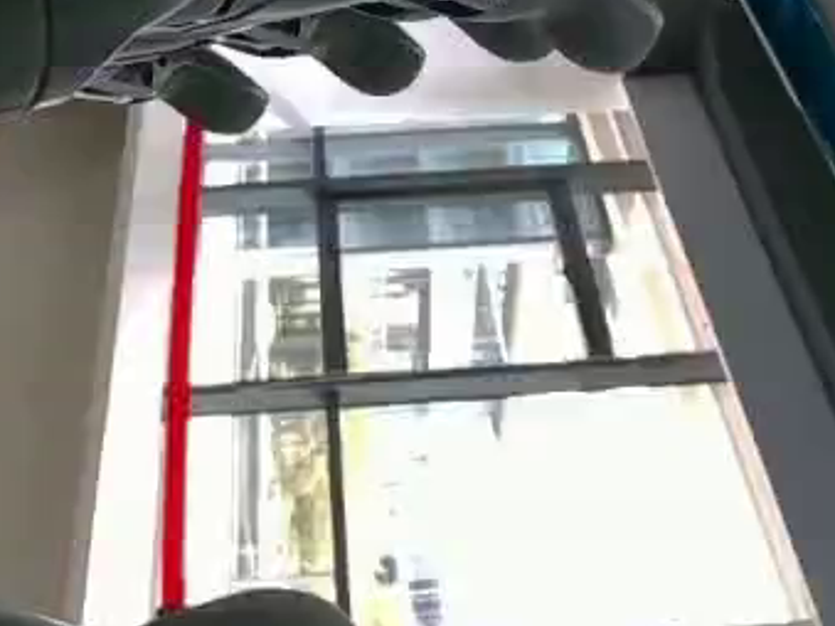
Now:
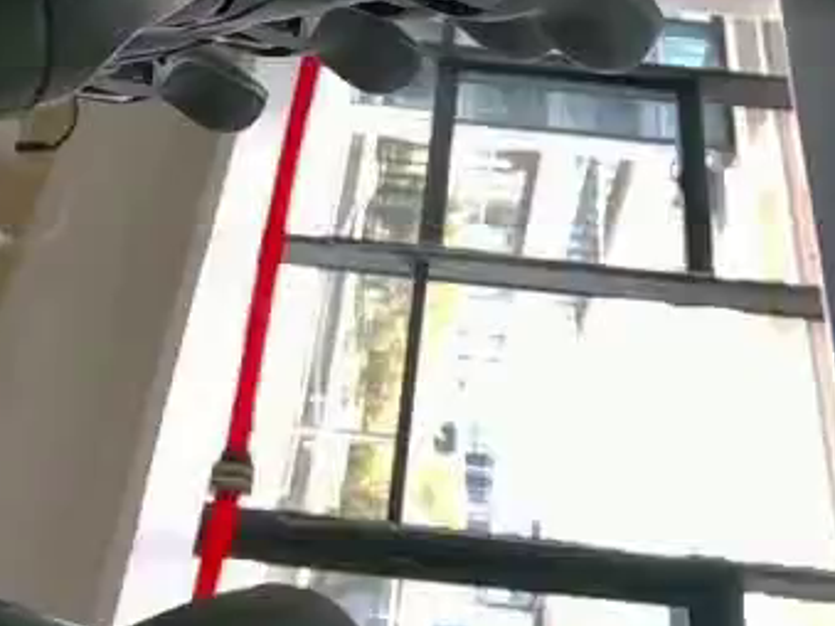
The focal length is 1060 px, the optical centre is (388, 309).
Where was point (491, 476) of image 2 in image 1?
[438, 598]
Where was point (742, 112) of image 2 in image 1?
[611, 198]
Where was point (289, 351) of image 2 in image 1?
[212, 505]
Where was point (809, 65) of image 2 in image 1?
[663, 145]
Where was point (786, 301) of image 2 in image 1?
[688, 369]
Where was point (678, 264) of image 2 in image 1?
[580, 353]
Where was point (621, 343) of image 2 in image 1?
[541, 438]
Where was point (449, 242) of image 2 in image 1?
[355, 370]
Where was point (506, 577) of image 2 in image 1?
out of view
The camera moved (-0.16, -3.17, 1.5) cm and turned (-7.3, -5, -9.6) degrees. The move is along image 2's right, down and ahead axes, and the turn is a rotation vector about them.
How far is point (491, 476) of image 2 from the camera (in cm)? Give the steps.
Match in image 1: (438, 598)
Lens distortion: small
With the camera's turn undone = (438, 598) rotated by (7.3, 5, 9.6) degrees = (492, 471)
Disparity in y = 471 - 476 = -5 px, too small to triangulate
Estimated depth ≈ 438.0 cm
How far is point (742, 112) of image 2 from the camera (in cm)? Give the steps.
Match in image 1: (611, 198)
Lens distortion: small
With the camera's turn undone = (611, 198) rotated by (7.3, 5, 9.6) degrees = (743, 104)
Disparity in y = 104 - 112 = -8 px, too small to triangulate
Estimated depth ≈ 531.3 cm
